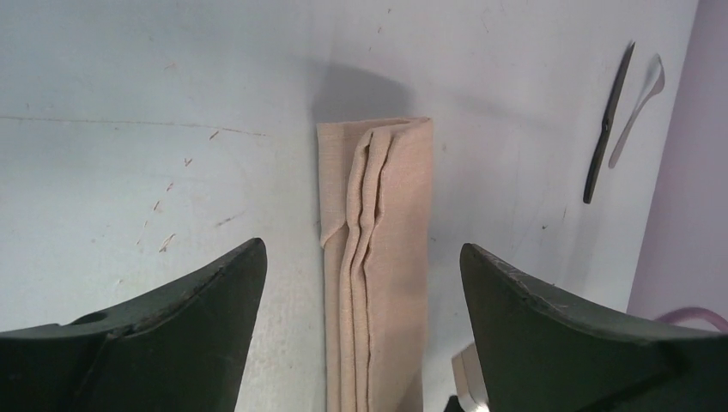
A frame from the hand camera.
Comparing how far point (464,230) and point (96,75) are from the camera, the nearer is point (96,75).
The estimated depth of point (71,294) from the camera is 17.0 centimetres.
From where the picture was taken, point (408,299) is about 27.2 centimetres away.
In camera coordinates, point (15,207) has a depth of 15.3 centimetres.
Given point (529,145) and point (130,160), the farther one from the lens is point (529,145).
